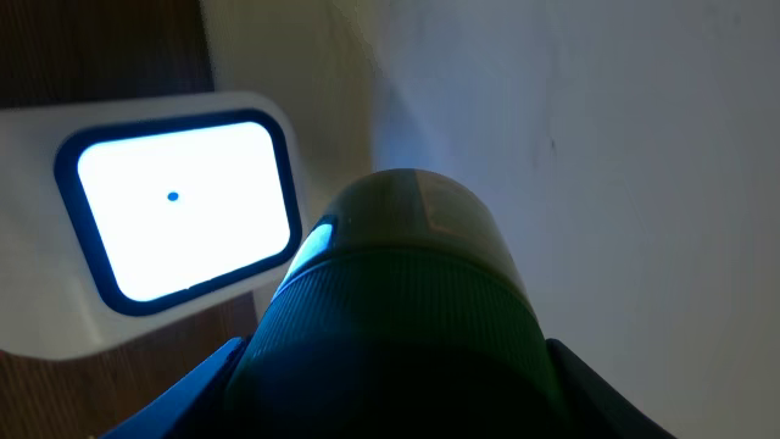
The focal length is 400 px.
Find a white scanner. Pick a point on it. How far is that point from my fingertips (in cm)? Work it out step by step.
Where the fingertips would meet: at (385, 363), depth ~ 9.5 cm
White scanner: at (73, 329), depth ~ 14.4 cm
Forward = object depth - fingertip depth = 14.4 - 9.5 = 4.9 cm
Right of the fingertips ~ -11.5 cm
Down from the fingertips ~ 0.6 cm
Distance = sqrt(forward**2 + right**2 + down**2) = sqrt(4.9**2 + (-11.5)**2 + 0.6**2) = 12.5 cm
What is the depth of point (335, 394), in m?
0.063
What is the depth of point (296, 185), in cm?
20.0
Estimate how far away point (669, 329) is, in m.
0.166
